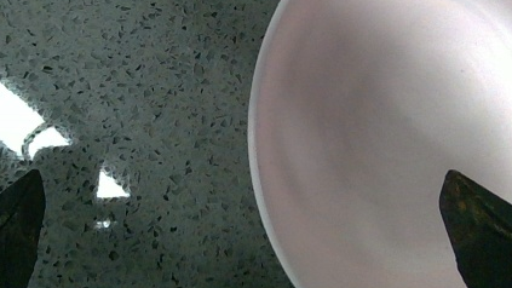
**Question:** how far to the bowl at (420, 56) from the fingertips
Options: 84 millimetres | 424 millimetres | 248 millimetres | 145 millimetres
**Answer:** 84 millimetres

